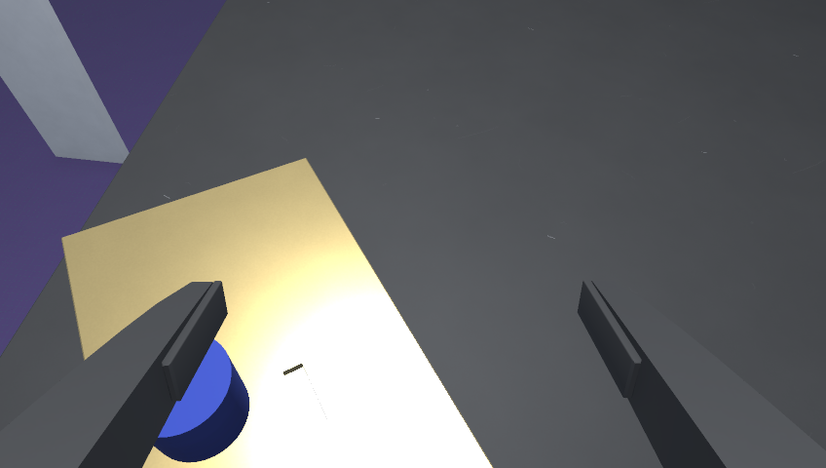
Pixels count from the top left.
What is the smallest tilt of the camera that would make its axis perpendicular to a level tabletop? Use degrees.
approximately 38 degrees
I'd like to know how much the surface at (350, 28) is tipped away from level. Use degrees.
approximately 0 degrees
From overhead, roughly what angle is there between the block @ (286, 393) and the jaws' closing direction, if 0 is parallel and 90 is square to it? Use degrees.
approximately 61 degrees
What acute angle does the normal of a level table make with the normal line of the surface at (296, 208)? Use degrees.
approximately 0 degrees
